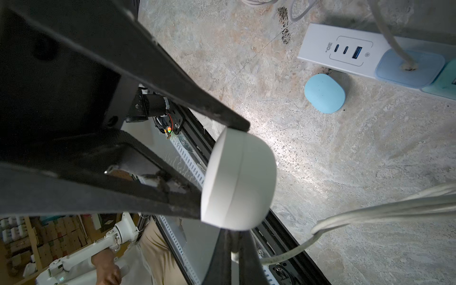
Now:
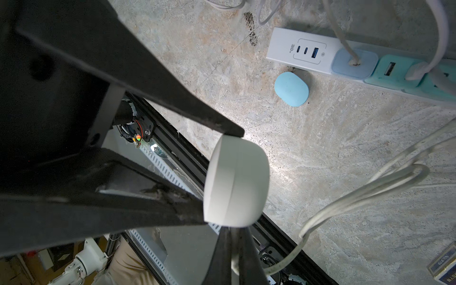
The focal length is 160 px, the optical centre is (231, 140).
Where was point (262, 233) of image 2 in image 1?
[278, 243]
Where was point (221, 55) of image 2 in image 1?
[250, 53]
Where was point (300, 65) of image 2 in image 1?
[337, 67]
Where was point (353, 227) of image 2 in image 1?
[388, 262]
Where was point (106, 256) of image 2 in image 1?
[137, 230]
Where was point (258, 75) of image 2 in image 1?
[288, 76]
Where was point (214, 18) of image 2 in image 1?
[246, 14]
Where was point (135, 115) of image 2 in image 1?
[167, 108]
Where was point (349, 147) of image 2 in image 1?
[392, 167]
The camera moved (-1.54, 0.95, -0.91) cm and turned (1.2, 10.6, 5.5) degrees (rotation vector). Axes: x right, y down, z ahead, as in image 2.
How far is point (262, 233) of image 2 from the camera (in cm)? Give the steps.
In image 1: (278, 243)
Lens distortion: small, but non-square pixels can throw off triangulation
Depth by eye ≈ 37.5 cm
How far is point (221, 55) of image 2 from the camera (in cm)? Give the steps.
In image 1: (250, 53)
Lens distortion: small, but non-square pixels can throw off triangulation
Depth by eye ≈ 32.6 cm
